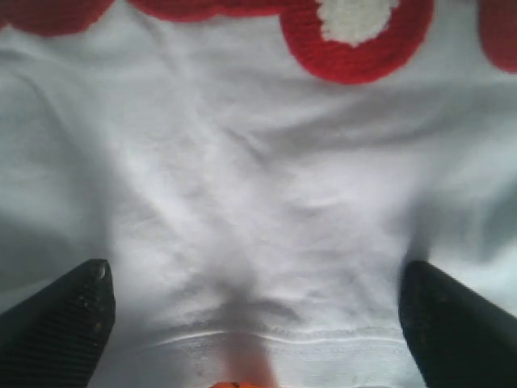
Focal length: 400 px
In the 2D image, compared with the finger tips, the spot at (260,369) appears lower.
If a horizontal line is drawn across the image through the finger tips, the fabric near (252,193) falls above it.
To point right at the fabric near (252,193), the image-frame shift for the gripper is up.
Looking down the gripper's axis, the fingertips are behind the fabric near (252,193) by 0.009 meters.
